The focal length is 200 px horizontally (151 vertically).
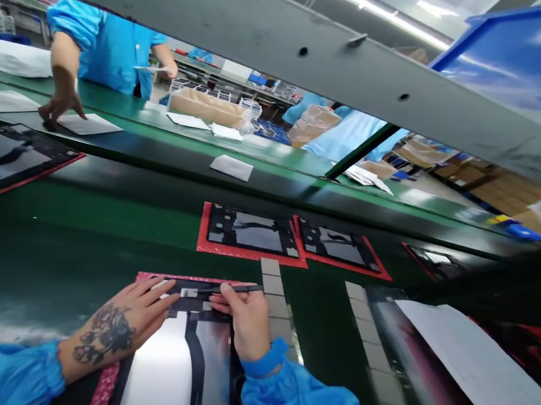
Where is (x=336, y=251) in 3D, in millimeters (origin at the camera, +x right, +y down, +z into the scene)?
(189, 193, 702)

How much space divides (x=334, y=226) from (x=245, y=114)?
3.518 feet

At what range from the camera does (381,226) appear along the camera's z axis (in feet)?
3.57

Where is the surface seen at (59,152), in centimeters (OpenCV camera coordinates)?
(-56.4, -17.8, 42.0)

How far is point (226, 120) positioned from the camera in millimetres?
1173

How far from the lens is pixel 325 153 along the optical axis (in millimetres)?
1666

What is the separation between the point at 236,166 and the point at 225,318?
637mm

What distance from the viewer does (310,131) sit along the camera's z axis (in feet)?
11.86

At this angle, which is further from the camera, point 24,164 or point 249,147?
point 249,147

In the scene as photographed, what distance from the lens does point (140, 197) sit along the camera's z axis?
0.45m

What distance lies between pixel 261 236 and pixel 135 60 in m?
1.27

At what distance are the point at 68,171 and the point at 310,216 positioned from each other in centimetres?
76.1

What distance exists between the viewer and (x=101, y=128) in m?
0.58

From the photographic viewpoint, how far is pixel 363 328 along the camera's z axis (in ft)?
1.70

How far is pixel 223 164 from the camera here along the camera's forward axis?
30.09 inches

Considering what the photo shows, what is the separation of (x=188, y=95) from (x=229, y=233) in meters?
1.44

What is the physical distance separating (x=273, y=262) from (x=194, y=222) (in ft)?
0.74

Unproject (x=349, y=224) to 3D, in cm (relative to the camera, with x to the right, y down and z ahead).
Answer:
(29.6, 11.4, 91.4)

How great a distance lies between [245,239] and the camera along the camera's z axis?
0.52 metres
